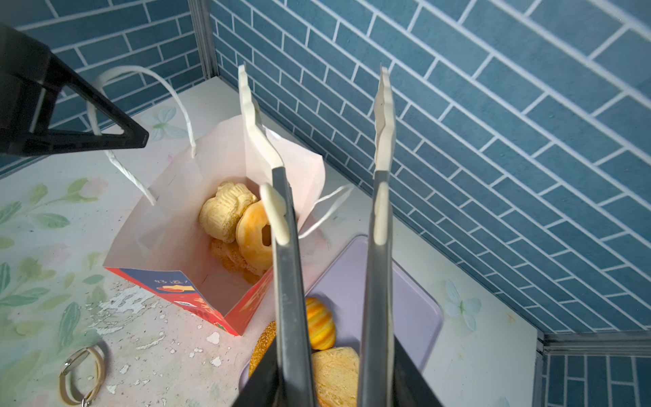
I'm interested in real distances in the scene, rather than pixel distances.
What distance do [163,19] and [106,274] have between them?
551mm

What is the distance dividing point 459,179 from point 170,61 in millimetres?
779

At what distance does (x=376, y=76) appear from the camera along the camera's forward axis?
44.8 centimetres

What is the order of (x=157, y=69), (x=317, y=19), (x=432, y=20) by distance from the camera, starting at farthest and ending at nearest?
(x=157, y=69), (x=317, y=19), (x=432, y=20)

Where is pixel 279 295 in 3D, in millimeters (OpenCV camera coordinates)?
(-17, 26, 77)

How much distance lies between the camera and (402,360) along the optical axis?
0.072m

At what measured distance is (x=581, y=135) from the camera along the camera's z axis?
33.7cm

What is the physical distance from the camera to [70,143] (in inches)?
6.14

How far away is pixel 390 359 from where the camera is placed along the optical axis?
0.231ft

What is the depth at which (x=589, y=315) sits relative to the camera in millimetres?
516

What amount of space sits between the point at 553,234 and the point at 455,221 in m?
0.174

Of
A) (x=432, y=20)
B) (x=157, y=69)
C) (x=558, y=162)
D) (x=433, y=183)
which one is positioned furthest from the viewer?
(x=157, y=69)

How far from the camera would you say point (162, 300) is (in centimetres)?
41.1

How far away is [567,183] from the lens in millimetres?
384

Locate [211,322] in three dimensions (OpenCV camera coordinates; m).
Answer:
(-0.210, 0.179, 0.401)

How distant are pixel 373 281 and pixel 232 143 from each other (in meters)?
0.297

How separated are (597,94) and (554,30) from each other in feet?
0.330

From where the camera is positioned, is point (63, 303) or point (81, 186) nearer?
point (63, 303)

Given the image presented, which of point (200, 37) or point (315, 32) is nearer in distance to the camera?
point (315, 32)

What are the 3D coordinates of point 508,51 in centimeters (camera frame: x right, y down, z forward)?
(25.0, -21.5, 32.4)

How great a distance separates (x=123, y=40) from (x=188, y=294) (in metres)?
0.589

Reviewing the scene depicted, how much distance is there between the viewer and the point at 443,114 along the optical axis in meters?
0.423

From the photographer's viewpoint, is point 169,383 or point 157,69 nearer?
point 169,383
